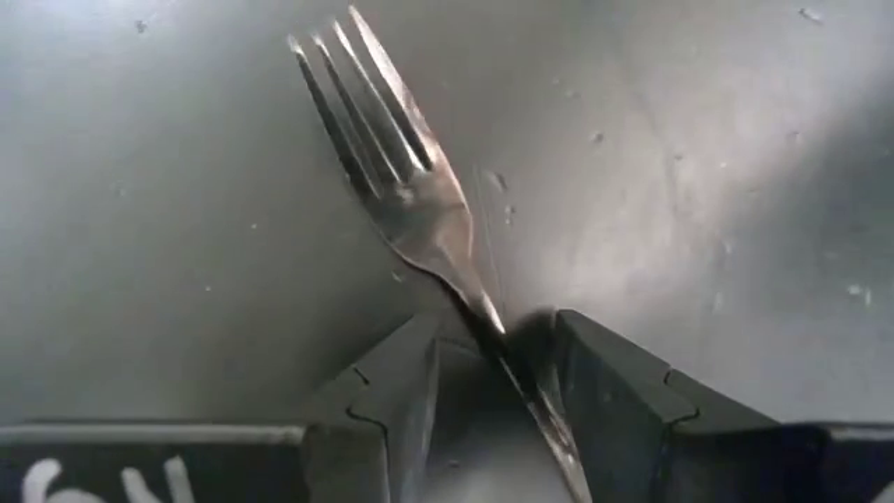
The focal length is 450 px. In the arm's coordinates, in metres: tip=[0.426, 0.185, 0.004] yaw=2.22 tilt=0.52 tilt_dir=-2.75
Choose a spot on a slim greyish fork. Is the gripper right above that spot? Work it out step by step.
Slim greyish fork: at (401, 176)
Spot straight below the gripper: (495, 329)
Offset right in the image ≈ -0.024 m
Offset up in the image ≈ 0.037 m
Image right, in the arm's axes = (cos(yaw), sin(yaw)) = (cos(2.22), sin(2.22)) = (-0.605, 0.797)
Image up, in the arm's axes = (-sin(yaw), cos(yaw)) = (-0.797, -0.605)
Move = offset right · image right + offset up · image up = -0.024 · (-0.605, 0.797) + 0.037 · (-0.797, -0.605) = (-0.015, -0.042) m
Target = tip + move = (0.426, 0.185) + (-0.015, -0.042) = (0.411, 0.143) m
Length of the move = √((-0.015)² + (-0.042)²) = 0.045 m
Lined up (within 0.02 m)? 0.045 ≥ 0.02, so no
